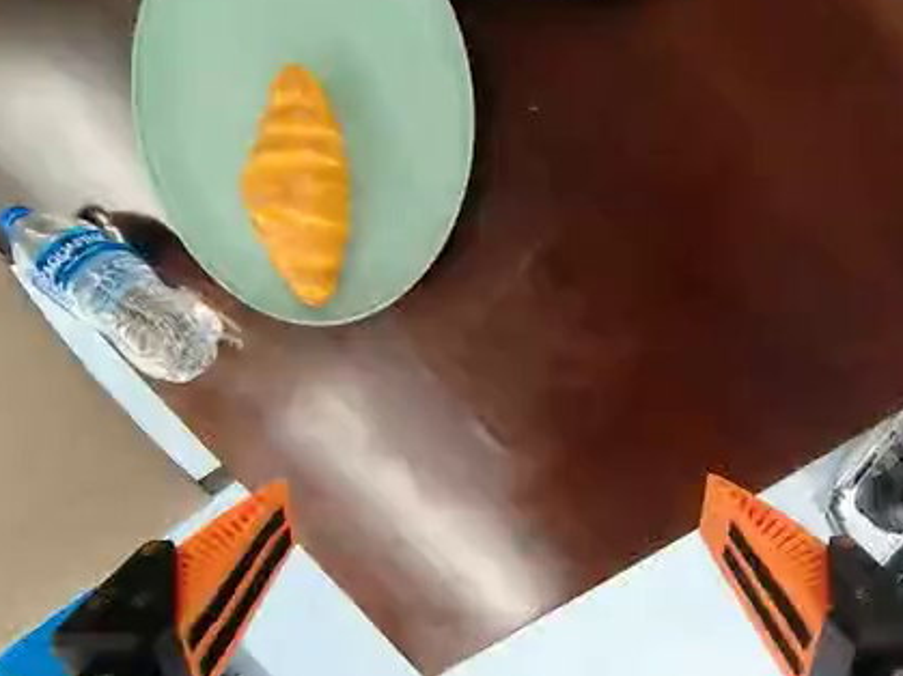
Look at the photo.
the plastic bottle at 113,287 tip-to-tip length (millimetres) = 205
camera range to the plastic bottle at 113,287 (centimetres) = 38.2
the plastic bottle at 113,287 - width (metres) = 0.063
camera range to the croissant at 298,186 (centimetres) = 31.1
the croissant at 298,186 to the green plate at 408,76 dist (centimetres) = 9.2
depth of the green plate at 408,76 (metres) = 0.306
